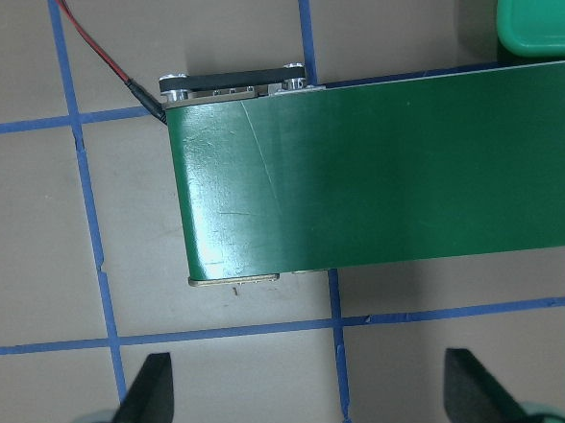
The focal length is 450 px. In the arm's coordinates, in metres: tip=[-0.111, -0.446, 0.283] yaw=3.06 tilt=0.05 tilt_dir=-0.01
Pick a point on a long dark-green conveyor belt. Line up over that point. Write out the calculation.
Long dark-green conveyor belt: pixel (454, 165)
Going straight down, the gripper lands at: (298, 239)
Gap right in the image: about 0.128 m
Gap up in the image: about 0.060 m
Image right, in the arm's axes = (cos(yaw), sin(yaw)) = (cos(3.06), sin(3.06)) = (-0.997, 0.082)
Image up, in the arm's axes = (-sin(yaw), cos(yaw)) = (-0.082, -0.997)
Move = gap right * image right + gap up * image up = 0.128 * (-0.997, 0.082) + 0.060 * (-0.082, -0.997) = (-0.133, -0.049) m
Target = tip + move = (-0.111, -0.446) + (-0.133, -0.049) = (-0.244, -0.495) m
Distance to move = sqrt((-0.133)^2 + (-0.049)^2) = 0.142 m
Lined up already (within 0.02 m)? 0.142 >= 0.02, so no
